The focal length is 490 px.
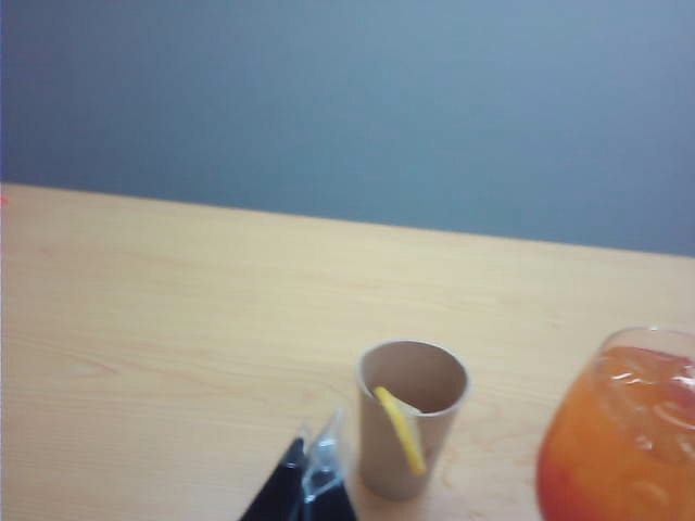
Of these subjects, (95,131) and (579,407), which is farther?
(95,131)

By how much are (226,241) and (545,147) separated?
488 mm

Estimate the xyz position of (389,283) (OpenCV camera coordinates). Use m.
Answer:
(0.040, 0.027, 0.608)

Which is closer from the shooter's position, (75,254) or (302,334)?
(302,334)

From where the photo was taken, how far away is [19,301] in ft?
1.686

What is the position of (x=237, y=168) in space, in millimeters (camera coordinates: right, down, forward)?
(-189, -147, 780)

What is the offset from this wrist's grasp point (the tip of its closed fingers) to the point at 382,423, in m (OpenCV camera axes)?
(0.026, 0.064, 0.215)

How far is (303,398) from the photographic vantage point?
1.389ft

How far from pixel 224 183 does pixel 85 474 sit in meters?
0.527

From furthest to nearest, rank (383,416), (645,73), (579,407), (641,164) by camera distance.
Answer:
(641,164)
(645,73)
(383,416)
(579,407)

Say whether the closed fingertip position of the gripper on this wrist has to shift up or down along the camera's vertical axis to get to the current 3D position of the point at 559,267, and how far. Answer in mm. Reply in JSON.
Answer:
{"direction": "up", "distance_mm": 30}

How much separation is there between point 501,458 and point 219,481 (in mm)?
212

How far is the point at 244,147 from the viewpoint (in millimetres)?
764

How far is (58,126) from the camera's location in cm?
76.2

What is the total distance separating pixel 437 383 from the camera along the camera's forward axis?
0.360 m

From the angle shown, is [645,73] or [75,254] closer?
[75,254]

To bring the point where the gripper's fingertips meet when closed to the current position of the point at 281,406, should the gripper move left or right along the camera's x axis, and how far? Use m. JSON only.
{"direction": "left", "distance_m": 0.053}

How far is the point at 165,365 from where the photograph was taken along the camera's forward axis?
44.6 cm

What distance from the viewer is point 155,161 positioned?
0.781 metres

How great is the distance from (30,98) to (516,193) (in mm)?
755

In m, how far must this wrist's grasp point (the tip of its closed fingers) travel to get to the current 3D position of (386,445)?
0.240

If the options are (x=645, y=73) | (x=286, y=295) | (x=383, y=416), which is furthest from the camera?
(x=645, y=73)

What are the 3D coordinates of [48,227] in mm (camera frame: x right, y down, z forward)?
(-415, -46, 668)

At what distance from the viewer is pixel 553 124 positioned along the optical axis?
2.381 feet

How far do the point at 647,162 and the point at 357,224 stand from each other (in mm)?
445

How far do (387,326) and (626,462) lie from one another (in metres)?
0.354

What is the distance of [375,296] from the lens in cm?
57.9
